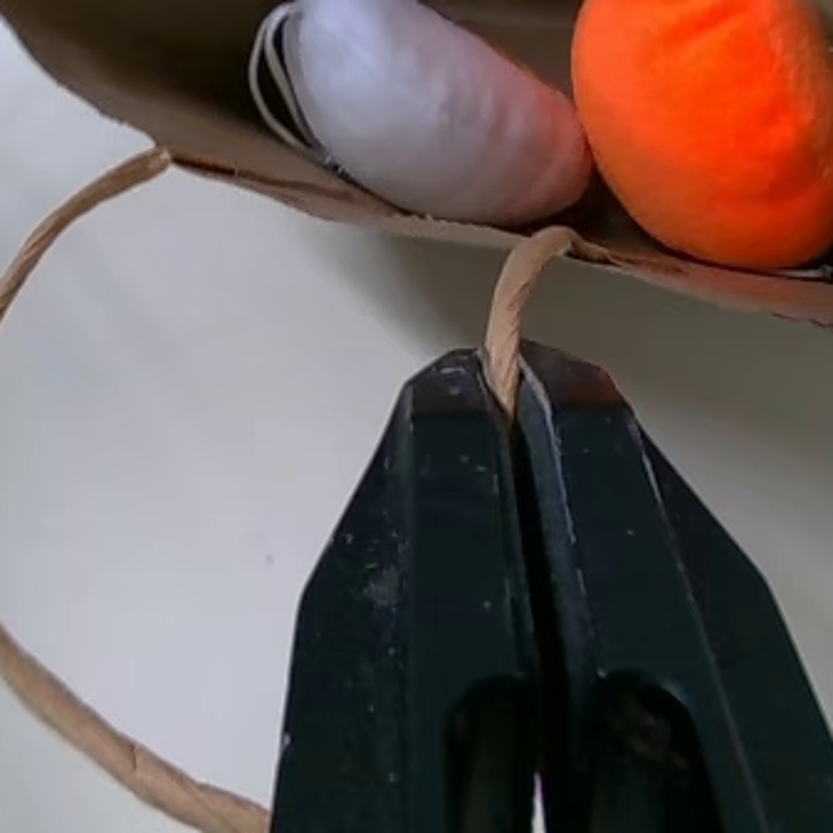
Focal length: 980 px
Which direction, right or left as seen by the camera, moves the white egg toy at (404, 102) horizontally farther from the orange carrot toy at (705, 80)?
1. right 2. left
2.

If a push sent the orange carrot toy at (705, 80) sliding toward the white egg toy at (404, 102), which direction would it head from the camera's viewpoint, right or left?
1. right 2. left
2.

